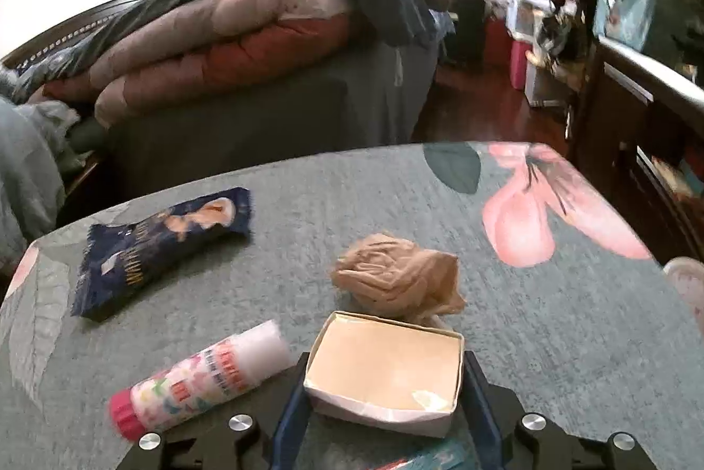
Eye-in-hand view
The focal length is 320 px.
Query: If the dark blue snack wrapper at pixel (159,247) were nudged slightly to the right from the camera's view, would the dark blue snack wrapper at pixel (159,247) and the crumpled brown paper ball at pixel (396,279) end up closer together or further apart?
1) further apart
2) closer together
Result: 2)
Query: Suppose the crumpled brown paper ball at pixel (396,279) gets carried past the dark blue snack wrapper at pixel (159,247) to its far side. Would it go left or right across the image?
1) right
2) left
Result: 2)
